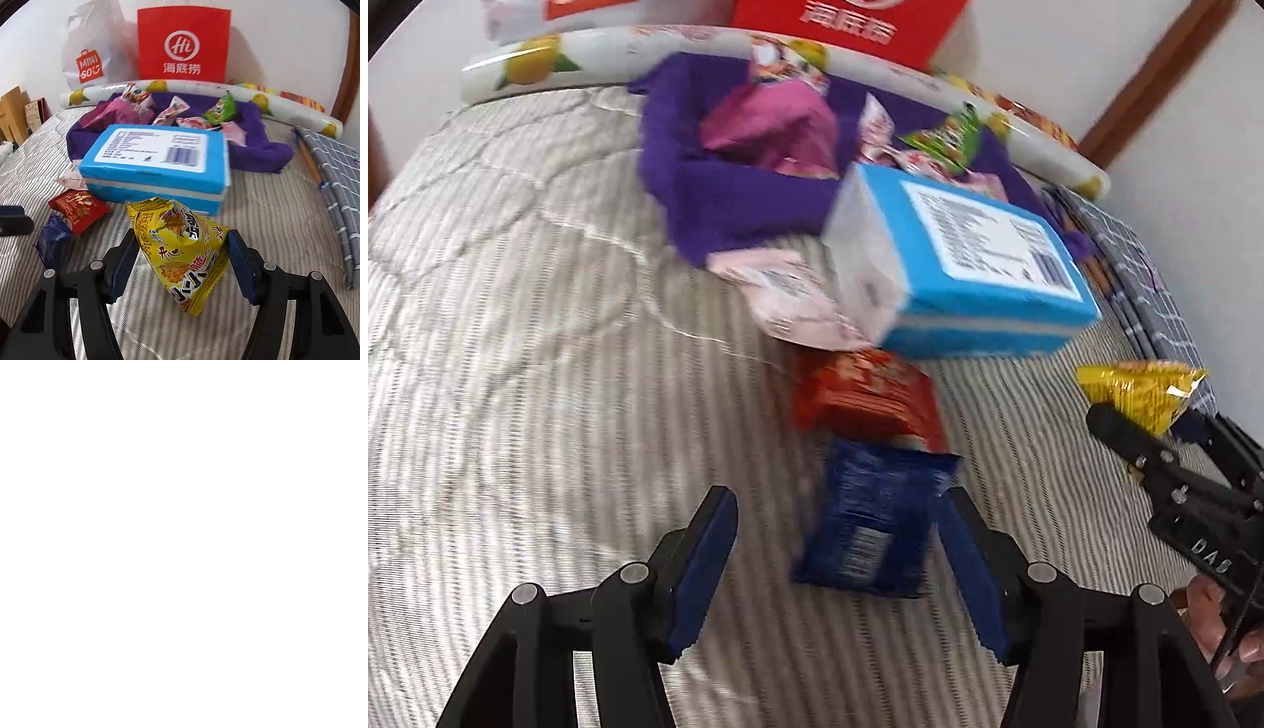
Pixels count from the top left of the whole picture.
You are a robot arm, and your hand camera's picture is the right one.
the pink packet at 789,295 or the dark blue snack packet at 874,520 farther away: The pink packet.
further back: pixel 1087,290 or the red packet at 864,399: Pixel 1087,290.
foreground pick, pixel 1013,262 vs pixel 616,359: Pixel 616,359.
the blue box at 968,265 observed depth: 0.166 metres.
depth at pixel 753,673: 0.109 metres.
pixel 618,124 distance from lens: 0.238 metres.
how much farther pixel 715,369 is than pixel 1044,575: 0.101 metres.
